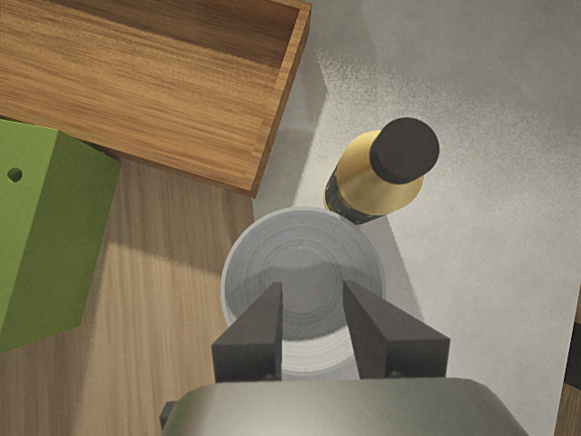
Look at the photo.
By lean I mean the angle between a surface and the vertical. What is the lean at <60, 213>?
approx. 0 degrees

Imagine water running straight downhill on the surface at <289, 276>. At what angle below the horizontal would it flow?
approx. 0 degrees

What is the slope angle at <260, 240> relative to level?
approx. 64 degrees

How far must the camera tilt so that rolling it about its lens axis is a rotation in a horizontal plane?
approx. 7 degrees

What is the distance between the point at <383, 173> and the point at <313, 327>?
approx. 0.15 m

